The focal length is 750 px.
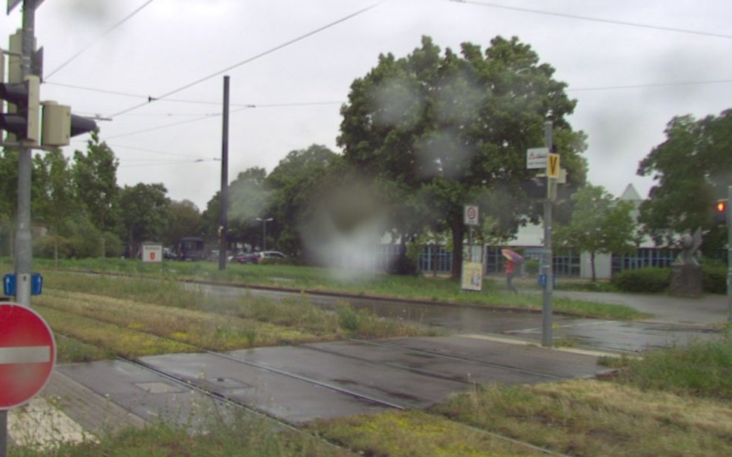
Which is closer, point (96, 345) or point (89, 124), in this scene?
point (89, 124)

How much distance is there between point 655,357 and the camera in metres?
11.5

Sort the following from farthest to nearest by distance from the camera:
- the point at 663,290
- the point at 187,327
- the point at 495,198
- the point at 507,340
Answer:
the point at 663,290 → the point at 495,198 → the point at 507,340 → the point at 187,327

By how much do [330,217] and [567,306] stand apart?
35369 millimetres

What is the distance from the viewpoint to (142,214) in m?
75.8

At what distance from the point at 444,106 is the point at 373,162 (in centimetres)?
461

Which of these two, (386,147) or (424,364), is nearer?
(424,364)

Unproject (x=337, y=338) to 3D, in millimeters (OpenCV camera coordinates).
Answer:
(-542, 1901, 13487)

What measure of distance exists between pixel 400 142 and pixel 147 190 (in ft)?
140

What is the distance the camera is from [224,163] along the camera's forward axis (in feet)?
140

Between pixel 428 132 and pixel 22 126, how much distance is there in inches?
1245

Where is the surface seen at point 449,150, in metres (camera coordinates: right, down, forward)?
(3.80, -3.61, 37.27)

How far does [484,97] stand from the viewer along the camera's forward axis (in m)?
36.7

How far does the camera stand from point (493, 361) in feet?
37.7

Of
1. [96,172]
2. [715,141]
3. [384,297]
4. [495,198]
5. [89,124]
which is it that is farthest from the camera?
[715,141]

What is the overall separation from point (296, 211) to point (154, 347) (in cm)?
5641

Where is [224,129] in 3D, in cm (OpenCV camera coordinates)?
(-821, -563, 4286)

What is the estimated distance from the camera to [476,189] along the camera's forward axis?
130 feet

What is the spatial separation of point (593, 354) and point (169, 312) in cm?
996

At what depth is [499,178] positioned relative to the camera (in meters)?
43.8

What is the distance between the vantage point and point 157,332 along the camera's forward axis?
13287 mm

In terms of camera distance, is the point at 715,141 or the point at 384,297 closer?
the point at 384,297

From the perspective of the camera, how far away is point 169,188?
76.2 m
